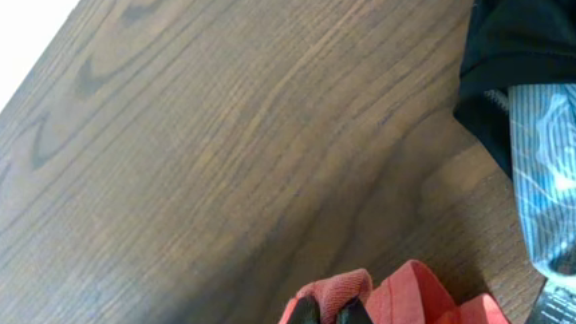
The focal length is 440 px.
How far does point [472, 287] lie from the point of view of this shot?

approx. 19.1 cm

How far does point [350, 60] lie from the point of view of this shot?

approx. 24.5 cm

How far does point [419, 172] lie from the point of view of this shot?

approx. 21.3 cm

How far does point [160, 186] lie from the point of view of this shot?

approx. 32.4 cm

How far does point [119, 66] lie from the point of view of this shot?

approx. 37.2 cm

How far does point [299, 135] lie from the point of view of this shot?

approx. 25.8 cm

